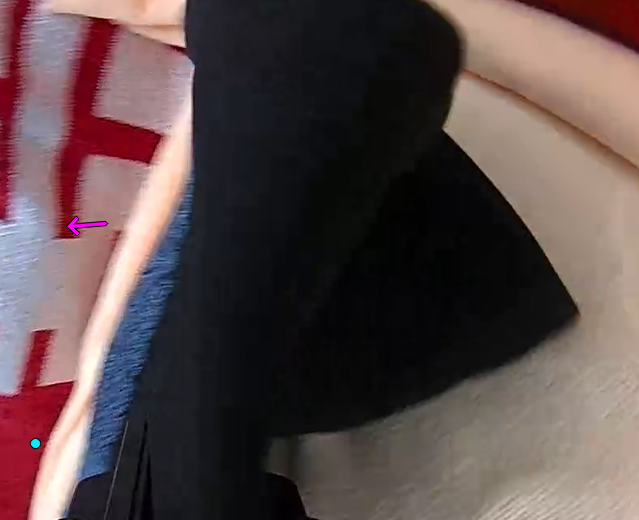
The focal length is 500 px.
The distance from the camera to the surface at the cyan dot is 0.299 m.
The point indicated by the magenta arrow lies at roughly 0.233 m from the camera.
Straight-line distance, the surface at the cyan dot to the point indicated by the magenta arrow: 0.181 m.
